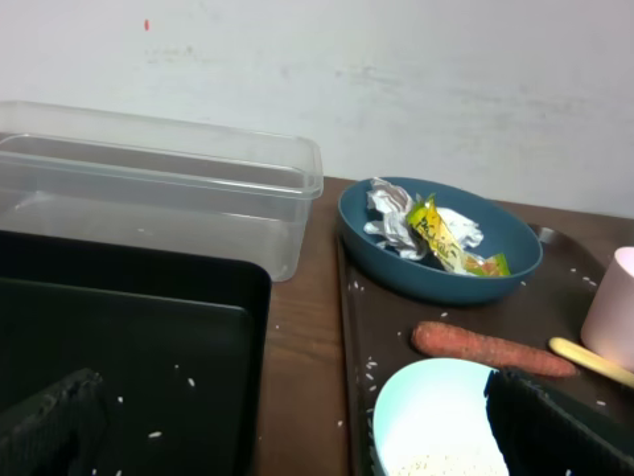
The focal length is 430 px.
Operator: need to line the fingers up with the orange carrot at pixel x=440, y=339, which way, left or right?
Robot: Right, that's it.
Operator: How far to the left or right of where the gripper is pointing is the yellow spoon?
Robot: Best guess: 9.0 inches right.
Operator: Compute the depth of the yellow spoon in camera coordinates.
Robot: That's 13.6 inches.
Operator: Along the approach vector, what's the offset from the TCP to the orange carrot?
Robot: Approximately 7.3 inches.
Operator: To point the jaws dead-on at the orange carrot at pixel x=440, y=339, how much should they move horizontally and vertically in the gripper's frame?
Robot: The gripper should go 4.3 inches right and 5.4 inches down.
